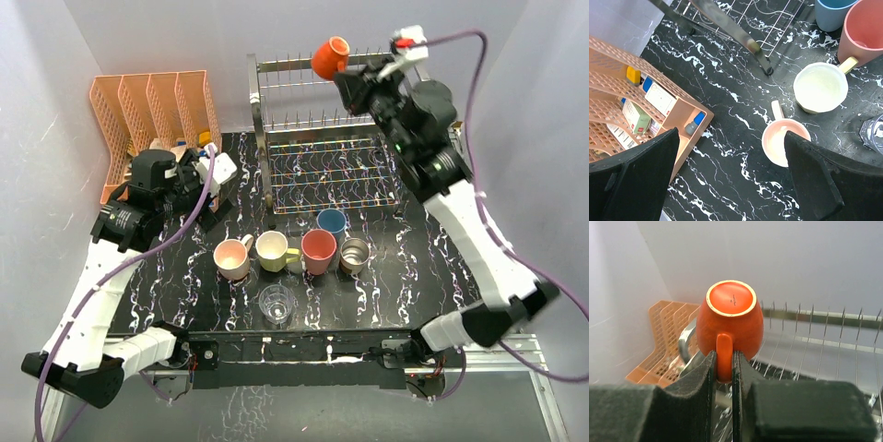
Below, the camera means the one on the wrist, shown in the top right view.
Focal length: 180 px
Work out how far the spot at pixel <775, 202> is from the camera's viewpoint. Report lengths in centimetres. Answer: about 41.0 cm
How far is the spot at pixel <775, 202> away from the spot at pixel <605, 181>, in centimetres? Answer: about 41.6 cm
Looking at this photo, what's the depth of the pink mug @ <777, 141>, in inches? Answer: about 14.7 in
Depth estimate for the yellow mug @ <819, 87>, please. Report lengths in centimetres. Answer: about 29.7 cm
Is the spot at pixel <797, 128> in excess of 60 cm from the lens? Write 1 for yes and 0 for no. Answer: 0
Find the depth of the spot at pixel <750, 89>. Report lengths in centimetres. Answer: about 45.1 cm
